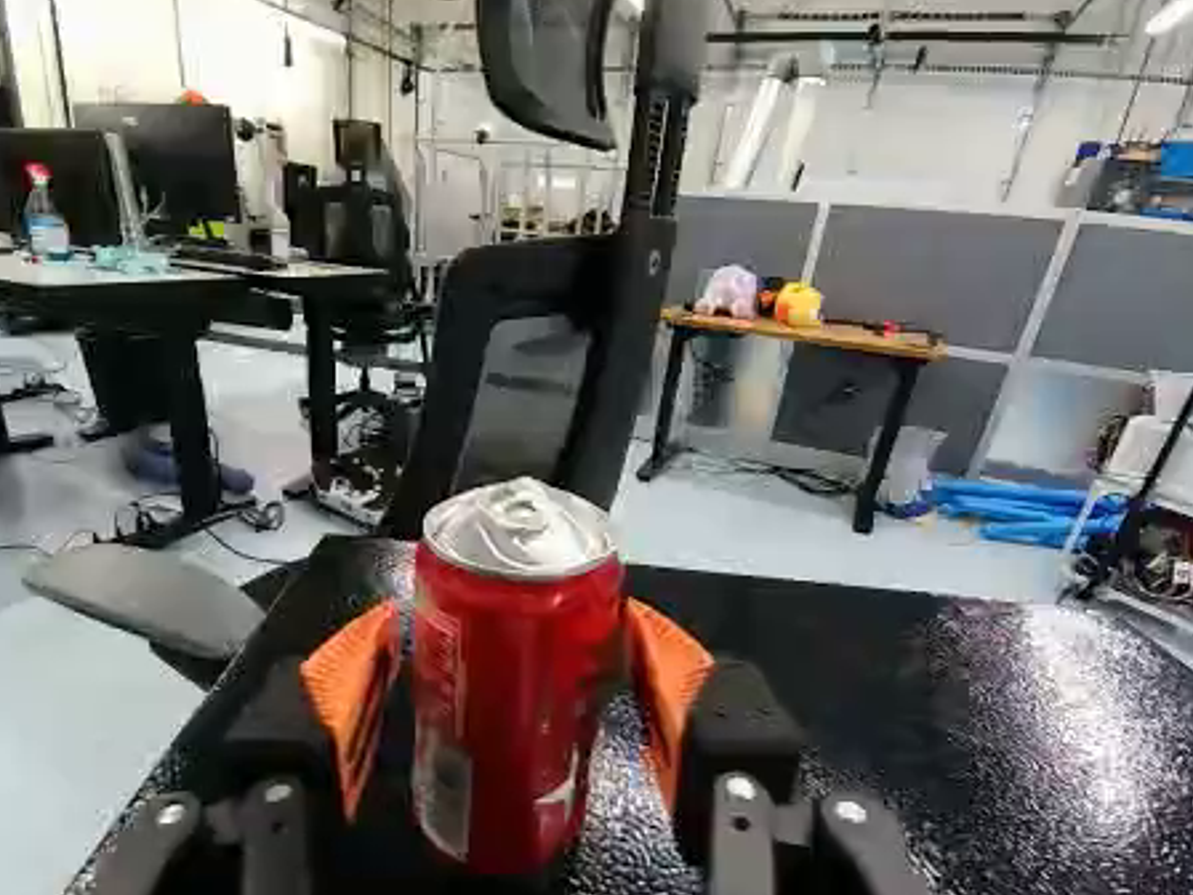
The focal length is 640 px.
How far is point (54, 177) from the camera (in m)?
1.724
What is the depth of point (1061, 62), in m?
5.408
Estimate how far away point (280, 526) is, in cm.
211.5
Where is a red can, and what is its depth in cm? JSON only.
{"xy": [517, 568], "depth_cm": 15.1}
